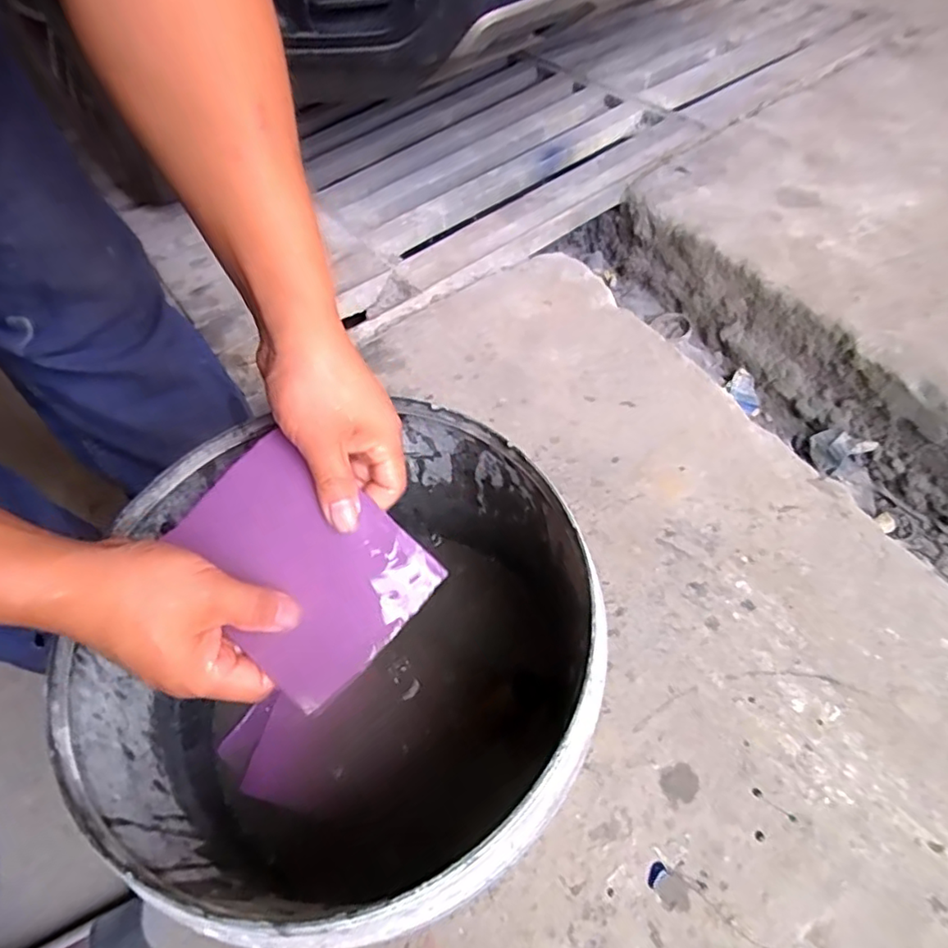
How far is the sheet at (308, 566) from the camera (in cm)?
35.3
